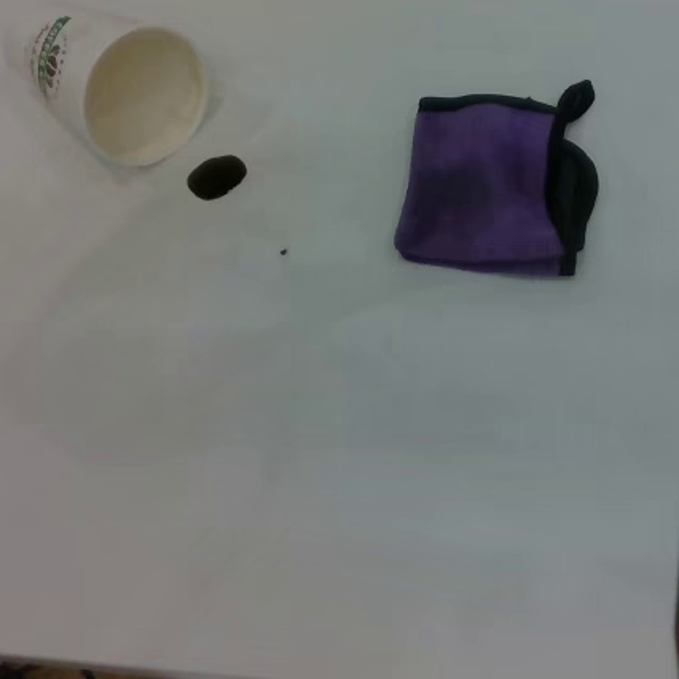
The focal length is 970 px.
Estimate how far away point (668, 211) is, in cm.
57.9
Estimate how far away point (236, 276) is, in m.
0.572
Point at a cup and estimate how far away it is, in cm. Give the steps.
Position in the image: (123, 82)
Endpoints: (65, 122), (159, 27)
Size in the image = sqrt((159 - 65)**2 + (122 - 27)**2) = 134 px
Real size ~ 8.1 cm
Depth = focal length * real size / size in the image = 970 * 8.1 / 134 = 58.6 cm
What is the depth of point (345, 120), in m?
0.633
